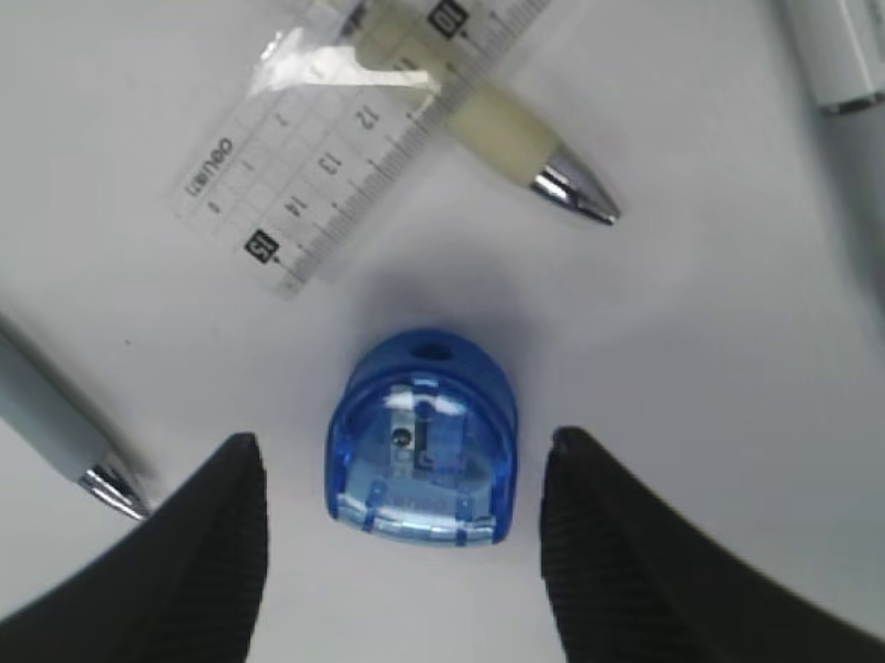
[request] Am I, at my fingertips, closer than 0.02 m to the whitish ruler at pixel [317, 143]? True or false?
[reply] False
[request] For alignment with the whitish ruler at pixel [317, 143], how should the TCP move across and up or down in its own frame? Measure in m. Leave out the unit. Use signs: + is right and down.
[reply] -0.013, -0.045
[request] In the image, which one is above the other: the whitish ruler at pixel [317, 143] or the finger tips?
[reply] The whitish ruler at pixel [317, 143]
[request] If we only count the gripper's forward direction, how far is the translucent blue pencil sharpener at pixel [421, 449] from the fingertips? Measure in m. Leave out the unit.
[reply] 0.013
